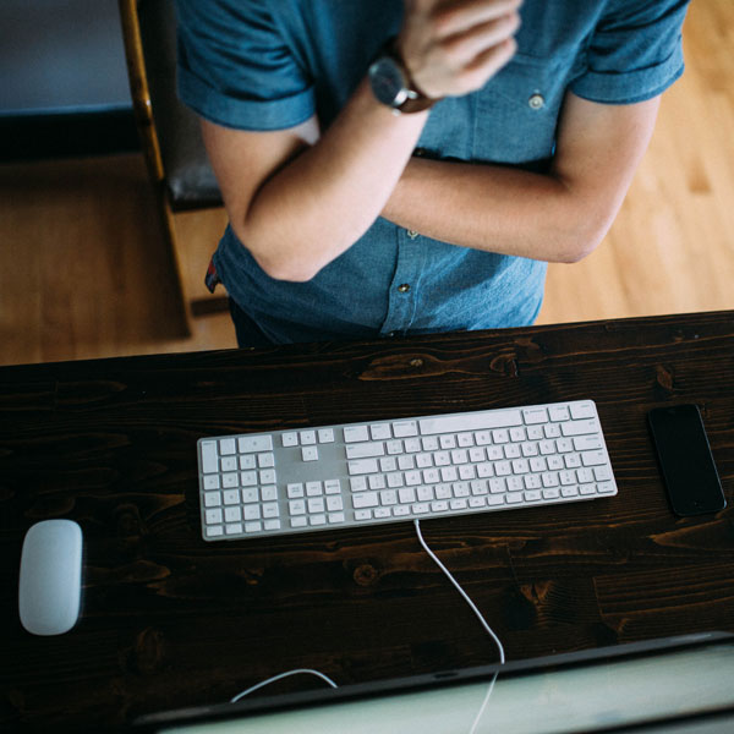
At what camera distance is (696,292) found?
2.02 meters

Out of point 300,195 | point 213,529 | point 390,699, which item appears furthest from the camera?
point 213,529

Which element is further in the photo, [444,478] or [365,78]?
[444,478]

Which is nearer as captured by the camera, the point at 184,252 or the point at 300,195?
the point at 300,195

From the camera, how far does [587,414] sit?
0.88 m

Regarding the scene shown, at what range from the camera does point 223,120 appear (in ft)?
2.18

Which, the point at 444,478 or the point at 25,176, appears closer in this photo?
the point at 444,478

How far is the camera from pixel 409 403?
2.89 ft

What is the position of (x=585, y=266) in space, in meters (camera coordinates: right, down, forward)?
(0.61, -0.28, 2.03)

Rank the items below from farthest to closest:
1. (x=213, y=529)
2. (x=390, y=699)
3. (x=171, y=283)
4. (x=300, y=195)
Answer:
(x=171, y=283) → (x=213, y=529) → (x=300, y=195) → (x=390, y=699)

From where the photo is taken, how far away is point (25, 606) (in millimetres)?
729

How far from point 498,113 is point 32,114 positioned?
1.35m

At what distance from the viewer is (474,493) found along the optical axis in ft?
2.72

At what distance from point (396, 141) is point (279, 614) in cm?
50

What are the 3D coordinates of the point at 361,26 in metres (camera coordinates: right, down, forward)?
(-0.01, -0.32, 0.67)

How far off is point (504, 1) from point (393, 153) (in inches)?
6.1

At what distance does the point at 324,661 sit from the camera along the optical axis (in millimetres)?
754

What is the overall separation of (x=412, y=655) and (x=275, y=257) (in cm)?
44

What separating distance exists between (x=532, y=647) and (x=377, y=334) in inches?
17.9

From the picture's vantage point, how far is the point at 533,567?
32.2 inches

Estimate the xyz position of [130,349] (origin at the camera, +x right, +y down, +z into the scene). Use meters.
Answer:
(-0.59, -0.04, 1.80)

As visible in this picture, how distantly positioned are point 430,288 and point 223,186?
13.1 inches

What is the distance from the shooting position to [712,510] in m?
0.86
